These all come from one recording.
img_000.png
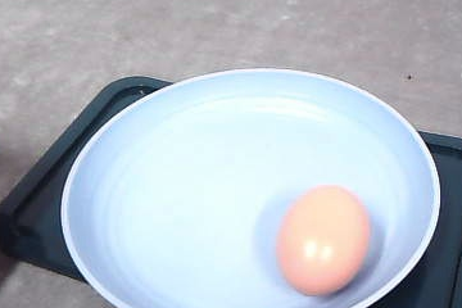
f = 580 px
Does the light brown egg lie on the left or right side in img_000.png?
Right.
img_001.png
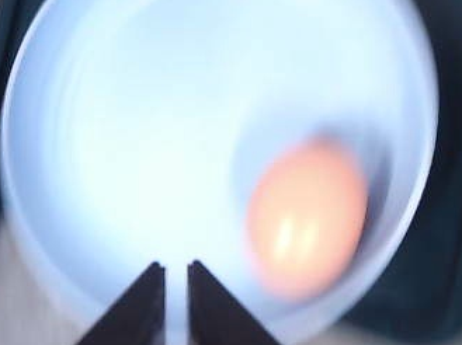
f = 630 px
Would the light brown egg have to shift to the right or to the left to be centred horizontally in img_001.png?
Left.
